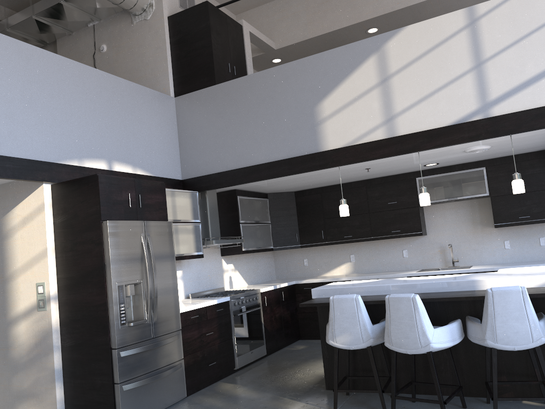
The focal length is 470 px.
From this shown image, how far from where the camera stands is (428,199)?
4.73 meters

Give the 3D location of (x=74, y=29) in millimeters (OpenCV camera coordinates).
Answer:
(-2941, -2710, 7000)

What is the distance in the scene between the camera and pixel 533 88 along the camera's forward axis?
426cm

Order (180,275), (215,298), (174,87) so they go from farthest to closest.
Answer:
(174,87)
(180,275)
(215,298)

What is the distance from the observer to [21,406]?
439 cm

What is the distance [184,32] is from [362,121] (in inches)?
111

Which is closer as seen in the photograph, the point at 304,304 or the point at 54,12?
the point at 304,304

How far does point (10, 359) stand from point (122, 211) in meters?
1.81

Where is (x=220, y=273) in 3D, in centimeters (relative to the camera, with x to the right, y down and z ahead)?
(-73, 87, 663)

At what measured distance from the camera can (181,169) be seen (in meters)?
6.12

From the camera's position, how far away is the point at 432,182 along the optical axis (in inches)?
258

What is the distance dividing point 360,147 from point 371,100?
19.8 inches

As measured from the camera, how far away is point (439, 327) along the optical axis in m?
3.52

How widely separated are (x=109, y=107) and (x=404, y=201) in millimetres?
4108

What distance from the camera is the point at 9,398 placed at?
448cm

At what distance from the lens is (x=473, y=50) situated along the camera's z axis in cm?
450

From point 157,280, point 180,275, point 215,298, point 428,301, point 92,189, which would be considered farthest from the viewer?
point 180,275

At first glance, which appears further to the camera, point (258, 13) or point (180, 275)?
point (258, 13)

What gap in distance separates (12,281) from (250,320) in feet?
8.89

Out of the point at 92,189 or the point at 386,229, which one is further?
the point at 386,229

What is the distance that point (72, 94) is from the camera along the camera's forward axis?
474 centimetres

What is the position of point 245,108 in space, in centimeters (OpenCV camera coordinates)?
(-33, -124, 569)

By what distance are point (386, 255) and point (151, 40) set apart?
4562 millimetres
